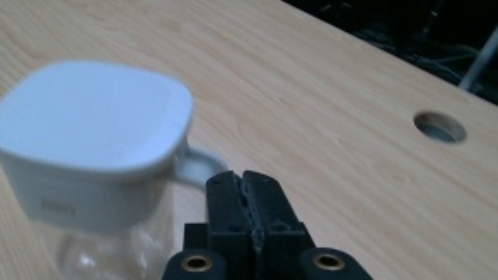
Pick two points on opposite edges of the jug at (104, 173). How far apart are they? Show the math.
Real size ≈ 8.6 cm
Opposite edges: (26, 213), (189, 131)
Apparent size = √((189 − 26)² + (213 − 131)²) = 182 px
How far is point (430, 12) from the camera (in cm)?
171.3
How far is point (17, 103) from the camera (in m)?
0.169
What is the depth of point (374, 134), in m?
0.348
